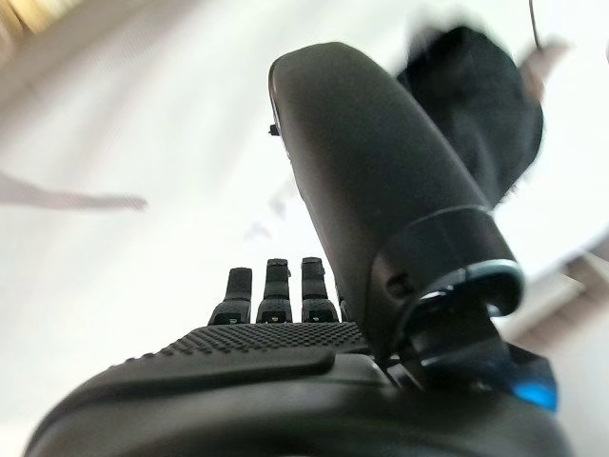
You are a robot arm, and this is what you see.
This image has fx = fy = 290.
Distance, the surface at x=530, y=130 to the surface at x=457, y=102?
12 cm
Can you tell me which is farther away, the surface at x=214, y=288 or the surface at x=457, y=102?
the surface at x=214, y=288
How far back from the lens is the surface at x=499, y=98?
35 cm
